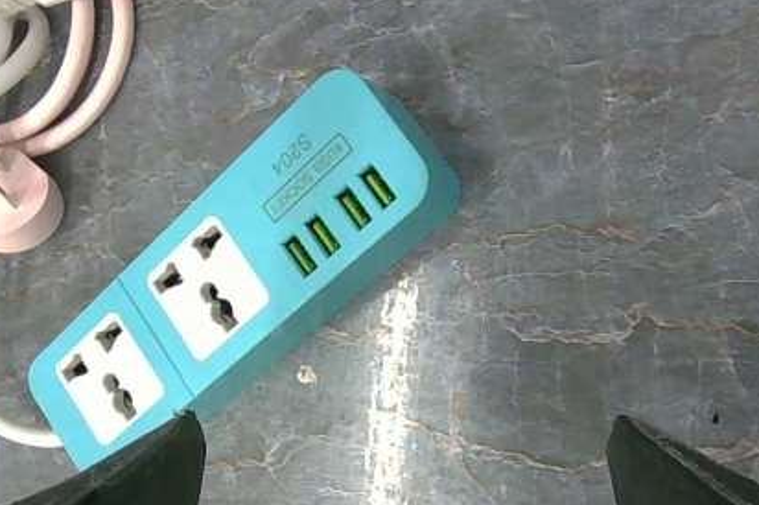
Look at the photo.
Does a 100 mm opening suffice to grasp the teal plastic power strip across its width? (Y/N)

Y

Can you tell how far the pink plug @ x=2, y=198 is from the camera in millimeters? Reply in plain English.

Estimated at 259 mm.

